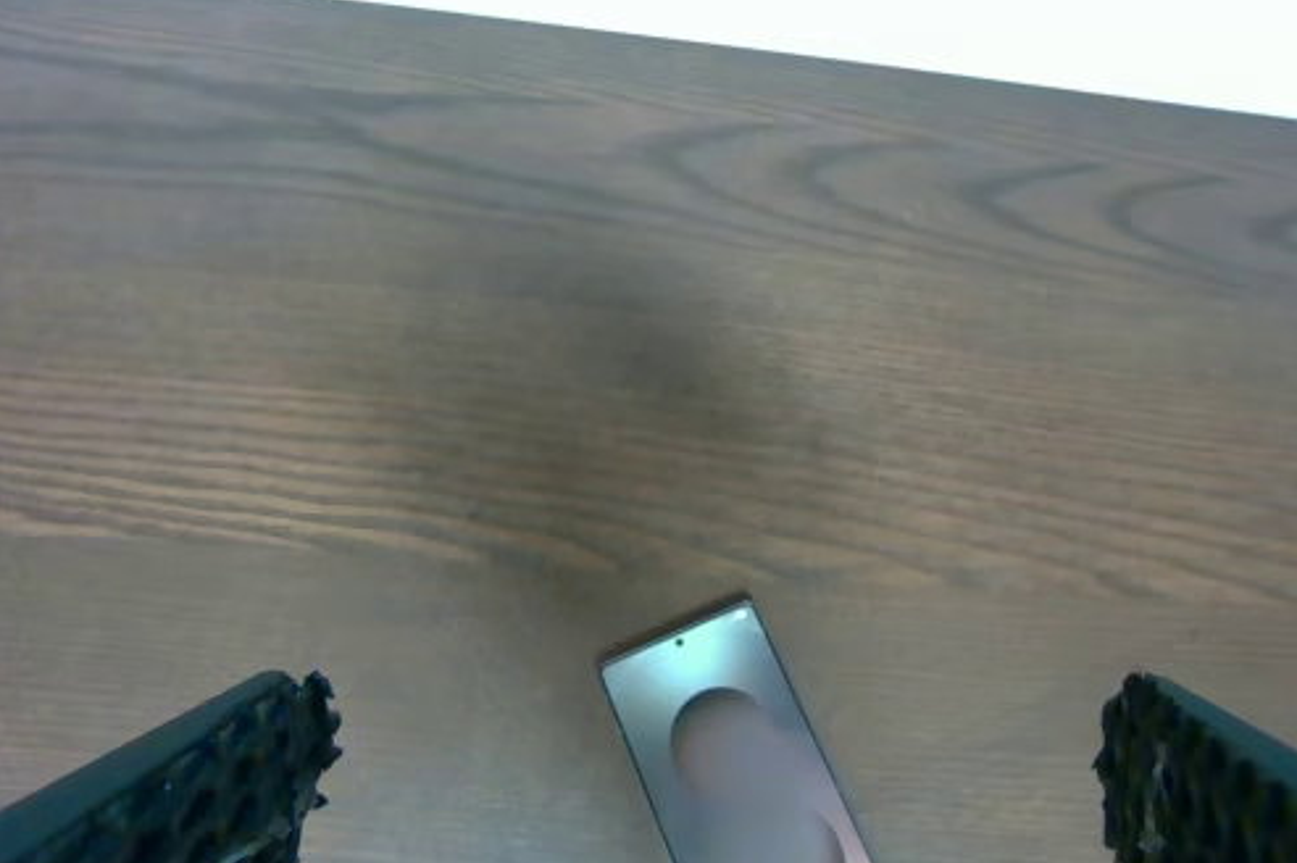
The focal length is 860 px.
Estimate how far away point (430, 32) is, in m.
0.532
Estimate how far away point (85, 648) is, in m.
0.358
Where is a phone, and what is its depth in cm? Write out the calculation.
Location: (737, 777)
Edges: (655, 813), (814, 742)
Apparent span = sqrt((814 - 655)^2 + (813 - 742)^2) = 174 px
Actual span ≈ 7.3 cm
Distance from the camera = focal length * actual span / apparent span = 860 * 7.3 / 174 = 36.1 cm
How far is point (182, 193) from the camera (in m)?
0.460
